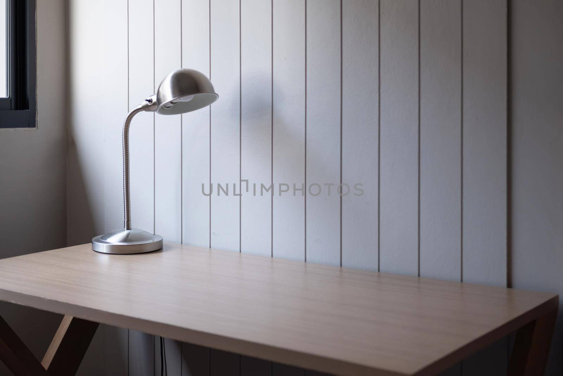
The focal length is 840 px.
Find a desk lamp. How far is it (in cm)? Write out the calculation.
Position in the image: (163, 103)
Edge pixels: (115, 253), (188, 69)
Apparent size = √((188 − 115)² + (253 − 69)²) = 198 px
Physical size ≈ 41.5 cm
Depth = focal length × physical size ÷ apparent size = 840 × 41.5 ÷ 198 = 176.1 cm
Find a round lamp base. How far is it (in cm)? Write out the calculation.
Position in the image: (126, 242)
Edge pixels: (92, 243), (162, 240)
Apparent size = √((162 − 92)² + (243 − 240)²) = 70 px
Physical size ≈ 15.0 cm
Depth = focal length × physical size ÷ apparent size = 840 × 15.0 ÷ 70 = 180.0 cm
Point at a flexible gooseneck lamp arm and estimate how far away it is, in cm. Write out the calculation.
Position in the image: (125, 150)
Edge pixels: (123, 227), (145, 99)
Apparent size = √((145 − 123)² + (227 − 99)²) = 130 px
Physical size ≈ 27.9 cm
Depth = focal length × physical size ÷ apparent size = 840 × 27.9 ÷ 130 = 180.3 cm
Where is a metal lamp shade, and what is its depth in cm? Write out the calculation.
Position in the image: (184, 92)
Edge pixels: (156, 99), (212, 85)
Apparent size = √((212 − 156)² + (99 − 85)²) = 58 px
Physical size ≈ 11.4 cm
Depth = focal length × physical size ÷ apparent size = 840 × 11.4 ÷ 58 = 165.1 cm
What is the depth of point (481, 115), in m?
1.548
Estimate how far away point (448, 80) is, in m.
1.576
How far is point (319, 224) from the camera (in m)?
1.735
